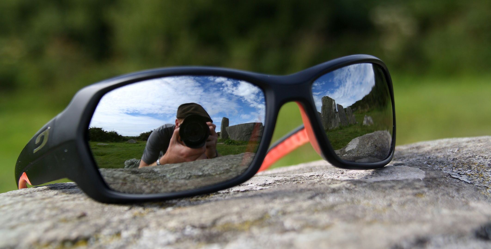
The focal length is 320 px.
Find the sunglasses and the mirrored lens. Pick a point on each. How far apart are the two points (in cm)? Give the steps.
Sunglasses: pixel (209, 128), depth ~ 12.1 cm
Mirrored lens: pixel (177, 133), depth ~ 11.5 cm
Gap across the image ~ 1.1 cm
Depth gap = 12.1 - 11.5 = 0.6 cm
Straight-line distance = sqrt(gap across the image**2 + depth gap**2) = sqrt(1.1**2 + 0.6**2) = 1.3 cm
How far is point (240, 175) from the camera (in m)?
0.122
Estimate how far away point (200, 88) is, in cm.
12.0
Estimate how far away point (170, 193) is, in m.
0.109
